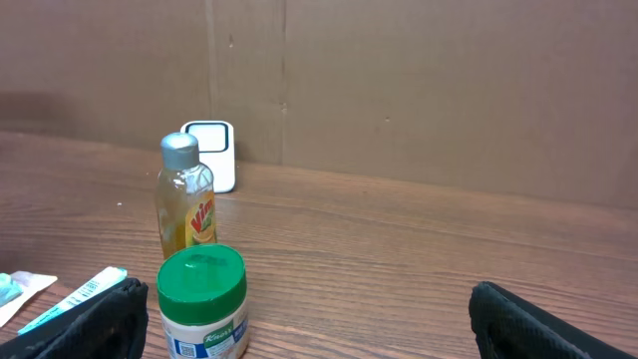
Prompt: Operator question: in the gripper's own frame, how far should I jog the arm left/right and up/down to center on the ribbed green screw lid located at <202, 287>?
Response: The gripper should go 82 mm left and 98 mm down.

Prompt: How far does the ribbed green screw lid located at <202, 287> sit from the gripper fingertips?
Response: I estimate 166 mm.

